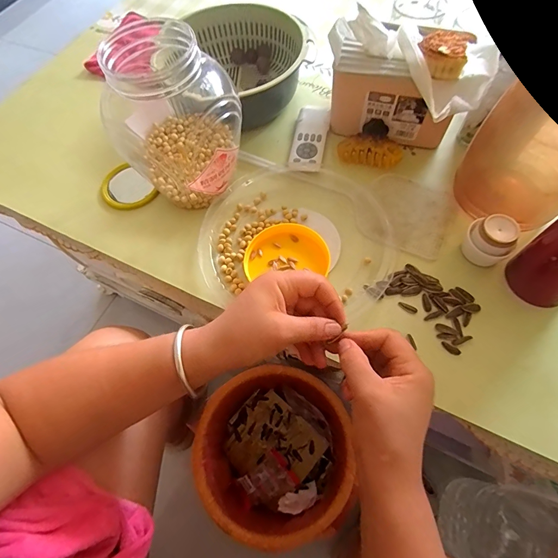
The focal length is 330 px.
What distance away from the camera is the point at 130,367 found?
0.946ft

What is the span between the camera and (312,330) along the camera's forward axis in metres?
0.28

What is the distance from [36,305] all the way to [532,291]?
4.521 feet

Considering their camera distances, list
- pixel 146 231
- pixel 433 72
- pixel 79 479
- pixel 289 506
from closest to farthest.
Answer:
pixel 79 479, pixel 433 72, pixel 146 231, pixel 289 506

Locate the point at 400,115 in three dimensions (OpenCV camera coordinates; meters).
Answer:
(0.162, -0.219, 0.449)

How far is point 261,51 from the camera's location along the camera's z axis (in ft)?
1.88

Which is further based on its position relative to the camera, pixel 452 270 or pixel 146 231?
pixel 146 231

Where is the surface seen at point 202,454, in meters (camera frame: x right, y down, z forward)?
(-0.121, 0.277, 0.528)

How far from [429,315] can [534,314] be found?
112mm

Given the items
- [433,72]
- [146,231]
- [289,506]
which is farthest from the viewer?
[289,506]

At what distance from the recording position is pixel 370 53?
17.17 inches

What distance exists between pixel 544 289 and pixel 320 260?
0.770 feet

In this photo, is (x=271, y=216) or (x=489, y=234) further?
(x=271, y=216)

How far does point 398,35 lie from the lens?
396 millimetres

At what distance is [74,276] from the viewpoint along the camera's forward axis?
1.18 m

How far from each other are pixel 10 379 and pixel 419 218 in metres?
0.47

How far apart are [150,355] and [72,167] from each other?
413 mm

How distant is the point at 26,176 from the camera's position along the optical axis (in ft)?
1.76

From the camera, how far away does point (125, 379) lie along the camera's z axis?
28.7cm

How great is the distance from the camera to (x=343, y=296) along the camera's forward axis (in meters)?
0.38

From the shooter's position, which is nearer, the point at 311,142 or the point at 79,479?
the point at 79,479

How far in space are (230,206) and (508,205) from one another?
353 millimetres

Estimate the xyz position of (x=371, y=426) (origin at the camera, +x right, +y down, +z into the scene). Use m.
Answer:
(0.068, 0.109, 0.247)
